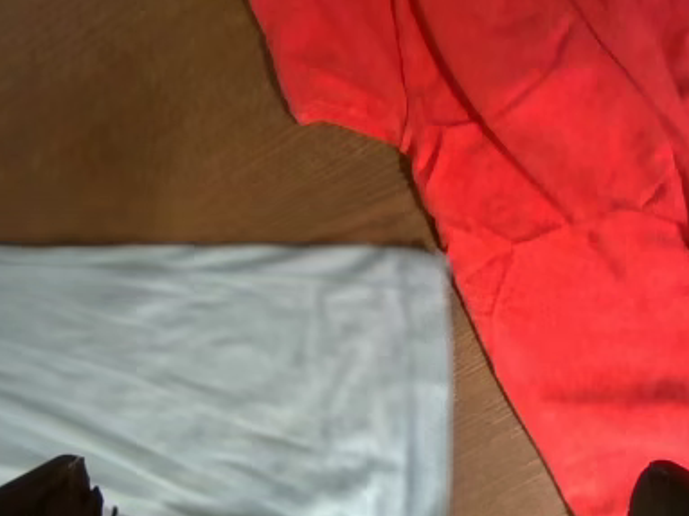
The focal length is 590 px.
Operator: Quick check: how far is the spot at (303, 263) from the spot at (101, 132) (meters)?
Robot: 0.133 meters.
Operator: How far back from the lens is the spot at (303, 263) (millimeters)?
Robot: 313 millimeters.
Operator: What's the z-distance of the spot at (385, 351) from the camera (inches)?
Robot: 12.1 inches.
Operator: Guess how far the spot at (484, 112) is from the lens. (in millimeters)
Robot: 290 millimeters.
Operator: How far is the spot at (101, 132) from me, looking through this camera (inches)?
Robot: 12.8 inches.
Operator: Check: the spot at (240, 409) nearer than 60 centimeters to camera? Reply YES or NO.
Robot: YES.
